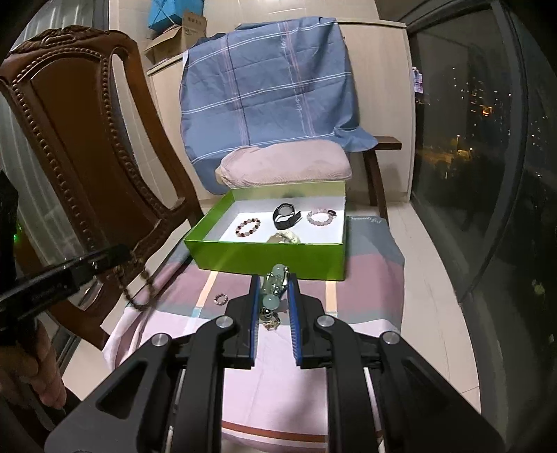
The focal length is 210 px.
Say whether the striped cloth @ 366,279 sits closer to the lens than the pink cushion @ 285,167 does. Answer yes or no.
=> Yes
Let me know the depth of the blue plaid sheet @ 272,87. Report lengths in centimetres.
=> Around 91.7 cm
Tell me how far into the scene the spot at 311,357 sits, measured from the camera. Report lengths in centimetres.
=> Around 6.2 cm
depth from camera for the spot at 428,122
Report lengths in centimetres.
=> Around 79.9 cm
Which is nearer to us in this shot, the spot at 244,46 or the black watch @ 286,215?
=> The black watch @ 286,215
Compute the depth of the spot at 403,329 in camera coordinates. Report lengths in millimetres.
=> Around 572 mm
